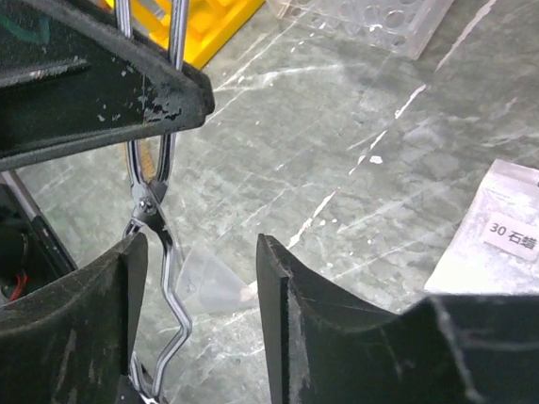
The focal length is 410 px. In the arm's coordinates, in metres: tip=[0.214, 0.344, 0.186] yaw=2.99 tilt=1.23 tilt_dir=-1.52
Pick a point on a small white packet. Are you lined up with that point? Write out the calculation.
Small white packet: pixel (534, 213)
Going straight down, the gripper lands at: (328, 282)
Gap right in the picture ≈ 0.126 m
Gap up in the picture ≈ 0.033 m
Picture right, in the arm's axes = (cos(yaw), sin(yaw)) = (cos(2.99), sin(2.99)) = (-0.989, 0.151)
Picture up, in the arm's axes = (-sin(yaw), cos(yaw)) = (-0.151, -0.989)
Move = gap right * picture right + gap up * picture up = 0.126 * (-0.989, 0.151) + 0.033 * (-0.151, -0.989) = (-0.130, -0.014) m
Goal = tip + move = (0.214, 0.344) + (-0.130, -0.014) = (0.084, 0.330) m
Length of the move = sqrt((-0.130)^2 + (-0.014)^2) = 0.131 m
Lined up (within 0.02 m)? 0.131 >= 0.02, so no
